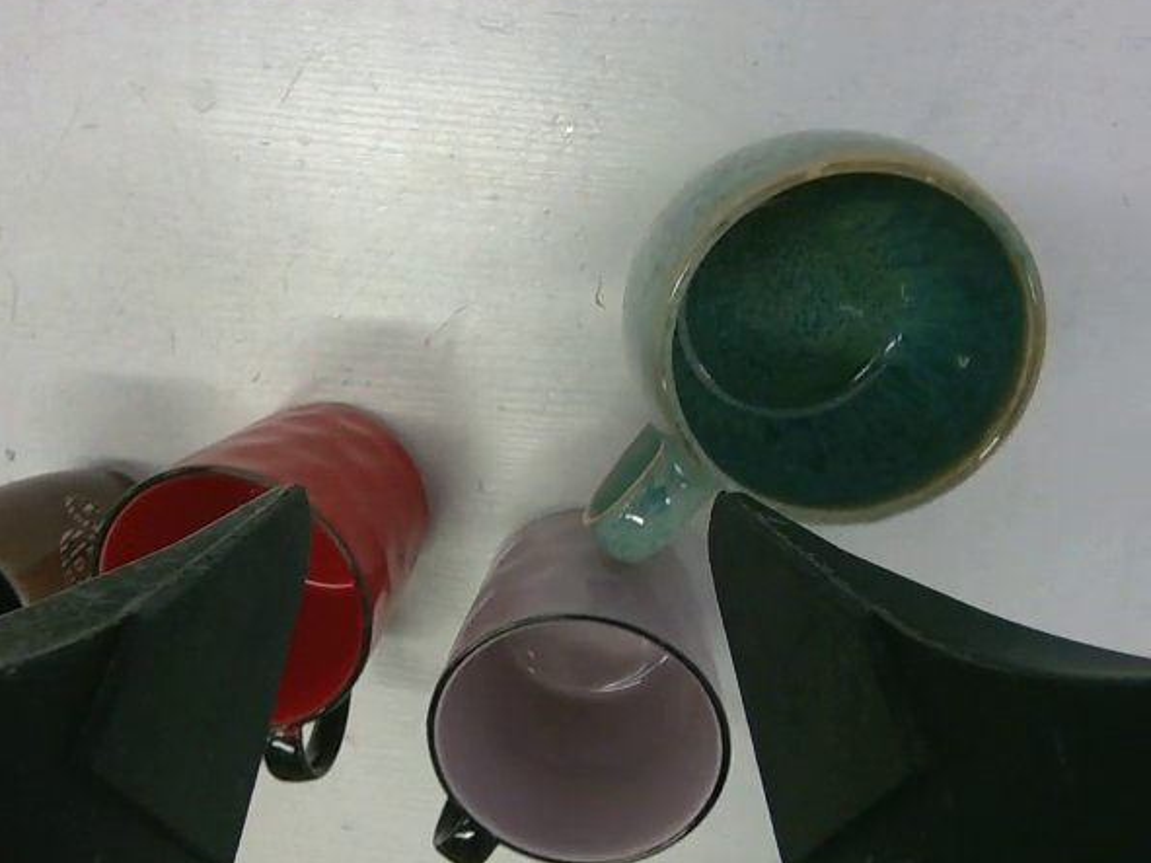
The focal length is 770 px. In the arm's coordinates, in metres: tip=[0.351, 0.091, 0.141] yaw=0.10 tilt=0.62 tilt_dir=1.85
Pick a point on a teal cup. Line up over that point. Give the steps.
Teal cup: pixel (836, 318)
Going straight down, the gripper lands at: (568, 369)
Offset right in the image ≈ 0.089 m
Offset up in the image ≈ 0.022 m
Image right, in the arm's axes = (cos(yaw), sin(yaw)) = (cos(0.10), sin(0.10)) = (0.995, 0.100)
Image up, in the arm's axes = (-sin(yaw), cos(yaw)) = (-0.100, 0.995)
Move = offset right × image right + offset up × image up = 0.089 × (0.995, 0.100) + 0.022 × (-0.100, 0.995) = (0.086, 0.031) m
Goal = tip + move = (0.351, 0.091) + (0.086, 0.031) = (0.437, 0.122) m
Distance to move = √(0.086² + 0.031²) = 0.091 m
Lined up before moving (within 0.02 m)? 0.091 ≥ 0.02, so no
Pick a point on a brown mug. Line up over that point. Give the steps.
Brown mug: pixel (10, 546)
Going straight down, the gripper lands at: (568, 369)
Offset right in the image ≈ -0.168 m
Offset up in the image ≈ -0.044 m
Image right, in the arm's axes = (cos(yaw), sin(yaw)) = (cos(0.10), sin(0.10)) = (0.995, 0.100)
Image up, in the arm's axes = (-sin(yaw), cos(yaw)) = (-0.100, 0.995)
Move = offset right × image right + offset up × image up = -0.168 × (0.995, 0.100) + (-0.044) × (-0.100, 0.995) = (-0.163, -0.061) m
Goal = tip + move = (0.351, 0.091) + (-0.163, -0.061) = (0.188, 0.030) m
Distance to move = √((-0.163)² + (-0.061)²) = 0.174 m
Lined up before moving (within 0.02 m)? 0.174 ≥ 0.02, so no
